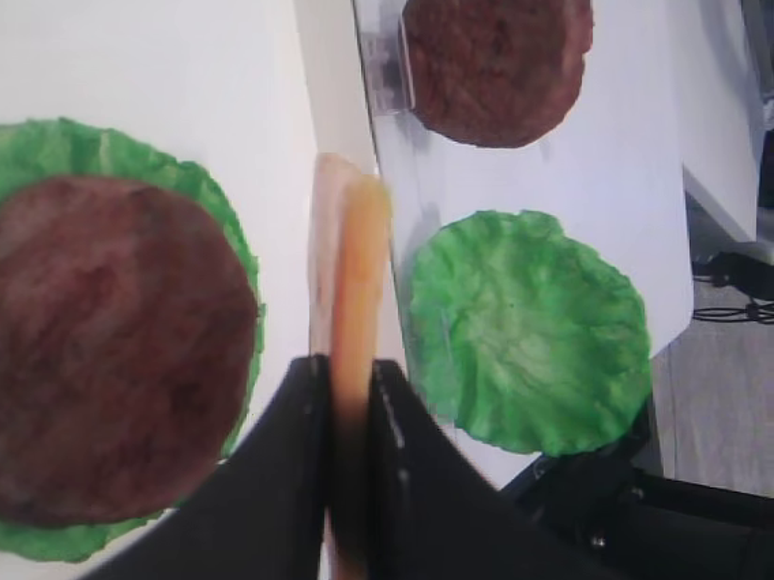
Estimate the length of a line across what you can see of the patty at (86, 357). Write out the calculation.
True size ~ 8.8 cm
Endpoints: (48, 526), (128, 180)
Size in pixels = sqrt((128 - 48)**2 + (526 - 180)**2) = 355 px
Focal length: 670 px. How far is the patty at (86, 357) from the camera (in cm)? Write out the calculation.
Depth = focal length * true size / size in pixels = 670 * 8.8 / 355 = 16.6 cm
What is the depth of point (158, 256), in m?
0.183
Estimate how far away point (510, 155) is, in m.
0.411
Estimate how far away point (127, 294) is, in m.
0.177
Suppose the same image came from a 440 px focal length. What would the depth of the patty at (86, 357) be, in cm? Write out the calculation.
Depth = focal length * true size / size in pixels = 440 * 8.8 / 355 = 10.9 cm
